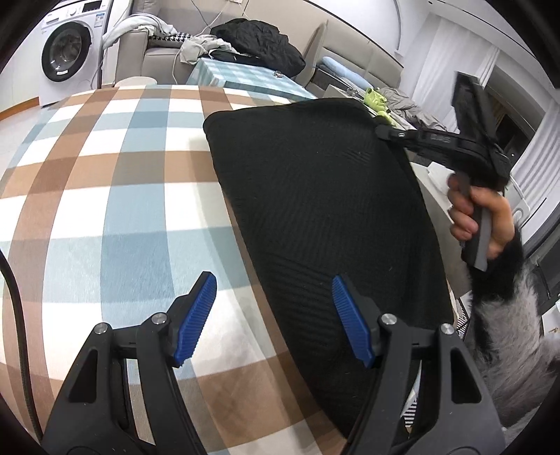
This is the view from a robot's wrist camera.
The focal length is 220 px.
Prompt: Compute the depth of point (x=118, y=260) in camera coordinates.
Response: Maybe 142 millimeters.

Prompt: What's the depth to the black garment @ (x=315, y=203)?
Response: That's 201 millimeters.

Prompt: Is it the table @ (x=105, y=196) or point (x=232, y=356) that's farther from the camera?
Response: The table @ (x=105, y=196) is the farther one.

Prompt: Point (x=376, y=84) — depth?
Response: Roughly 2159 millimeters from the viewpoint.

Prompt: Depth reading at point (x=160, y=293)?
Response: I'd estimate 144 millimeters.

